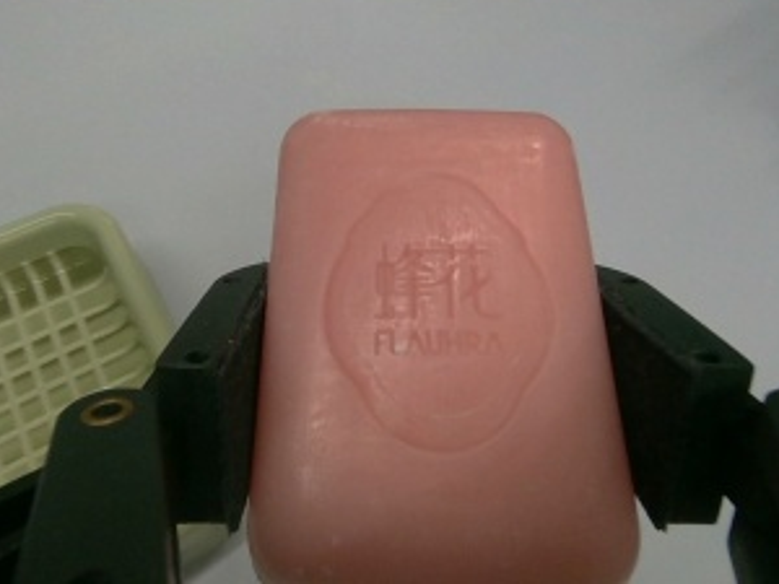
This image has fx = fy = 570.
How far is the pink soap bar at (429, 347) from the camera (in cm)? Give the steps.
Actual size ≈ 4.7 cm
Edge pixels: (266, 347), (606, 347)
Size in the image = 606 - 266 = 340 px
Distance = focal length · actual size / size in the image = 570 · 4.7 / 340 = 7.9 cm
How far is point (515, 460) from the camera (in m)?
0.070
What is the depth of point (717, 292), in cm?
22.4
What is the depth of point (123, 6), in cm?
30.8
